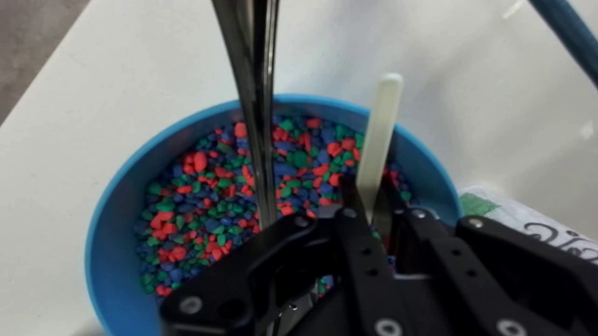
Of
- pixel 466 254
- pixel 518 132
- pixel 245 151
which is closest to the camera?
pixel 466 254

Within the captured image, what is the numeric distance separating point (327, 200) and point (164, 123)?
105 mm

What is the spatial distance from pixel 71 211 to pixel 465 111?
0.804 ft

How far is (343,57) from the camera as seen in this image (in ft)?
0.620

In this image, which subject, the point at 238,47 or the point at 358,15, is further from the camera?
the point at 358,15

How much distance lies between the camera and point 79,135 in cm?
18.8

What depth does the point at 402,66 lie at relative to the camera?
0.639 feet

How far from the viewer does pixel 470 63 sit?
19.9cm

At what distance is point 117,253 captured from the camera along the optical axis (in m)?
0.156

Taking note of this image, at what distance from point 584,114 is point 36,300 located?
374mm

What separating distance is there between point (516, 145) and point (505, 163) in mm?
13

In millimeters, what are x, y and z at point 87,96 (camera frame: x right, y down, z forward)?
(-113, -38, 181)

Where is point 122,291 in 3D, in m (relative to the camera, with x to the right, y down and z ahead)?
(-0.085, 0.059, 0.164)

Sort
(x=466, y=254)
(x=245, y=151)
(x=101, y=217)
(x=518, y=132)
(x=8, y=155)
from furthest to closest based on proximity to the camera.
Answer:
(x=518, y=132) > (x=8, y=155) > (x=245, y=151) > (x=101, y=217) > (x=466, y=254)

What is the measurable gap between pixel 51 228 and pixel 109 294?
0.275 feet

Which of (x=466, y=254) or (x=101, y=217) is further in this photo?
(x=101, y=217)

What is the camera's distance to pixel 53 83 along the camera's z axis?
176 mm

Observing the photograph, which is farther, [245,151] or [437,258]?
[245,151]

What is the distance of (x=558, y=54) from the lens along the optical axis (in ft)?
0.664

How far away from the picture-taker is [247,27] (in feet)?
0.338

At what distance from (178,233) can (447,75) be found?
6.85 inches

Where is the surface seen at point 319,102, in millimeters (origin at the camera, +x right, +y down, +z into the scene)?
(7, -25, 130)

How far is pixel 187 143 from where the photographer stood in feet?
0.485
